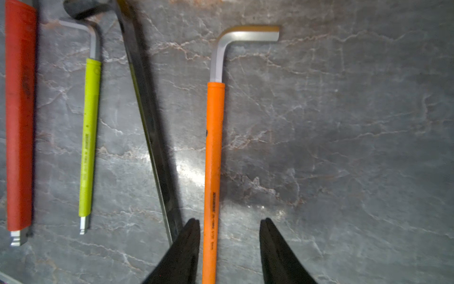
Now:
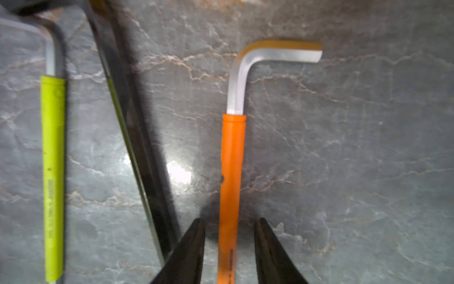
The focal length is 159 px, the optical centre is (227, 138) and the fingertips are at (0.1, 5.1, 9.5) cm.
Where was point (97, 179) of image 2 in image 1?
[118, 137]
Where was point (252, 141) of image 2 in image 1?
[231, 106]
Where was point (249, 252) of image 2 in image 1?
[231, 203]
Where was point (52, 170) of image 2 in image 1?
[89, 127]
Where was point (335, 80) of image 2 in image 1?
[296, 56]
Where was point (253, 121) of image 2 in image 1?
[232, 90]
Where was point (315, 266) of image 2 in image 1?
[288, 219]
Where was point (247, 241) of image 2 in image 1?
[230, 192]
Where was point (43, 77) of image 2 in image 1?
[87, 59]
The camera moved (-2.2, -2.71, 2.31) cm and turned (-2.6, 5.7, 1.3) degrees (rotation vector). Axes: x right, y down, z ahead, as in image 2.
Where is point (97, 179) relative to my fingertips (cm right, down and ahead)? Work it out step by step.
In image 1: (118, 137)
Lens distortion: small
Without the rotation = (118, 137) rotated by (2.6, -5.7, -1.3) degrees = (93, 132)
Shift in y = 132 − 179 = -47 px
Pixels from centre = 132 − 138 = -6 px
Depth = (focal length × move down − pixels from centre × move ahead) ÷ shift = (159 × (-2.71) − (-6) × 2.31) ÷ (-47) = (-430.89 − (-13.86)) ÷ (-47) = -417.03 ÷ (-47) = 8.9 cm
Right of the camera ≈ -7.3 cm
Down from the camera ≈ 2.1 cm
From the fingertips = (right, down, depth) − fingertips = (-7.3, 2.1, 8.9) − (0.1, 5.1, 9.5) = (-7.4, -3.0, -0.6) cm
If I closed now, would that point be between the fingertips? no
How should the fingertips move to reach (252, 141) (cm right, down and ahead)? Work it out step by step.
In image 1: (231, 106)
Lens distortion: small, but non-square pixels can throw off triangulation
Estimated depth ≈ 8.7 cm
Right of the camera = (x − centre x) × depth ÷ focal length = (252 − 227) × 8.7 ÷ 159 = 1.4 cm
Down from the camera = (y − centre y) × depth ÷ focal length = (141 − 138) × 8.7 ÷ 159 = 0.2 cm
From the fingertips = (right, down, depth) − fingertips = (1.4, 0.2, 8.7) − (0.1, 5.1, 9.5) = (1.3, -4.9, -0.8) cm
If I closed now, would that point be between the fingertips? no
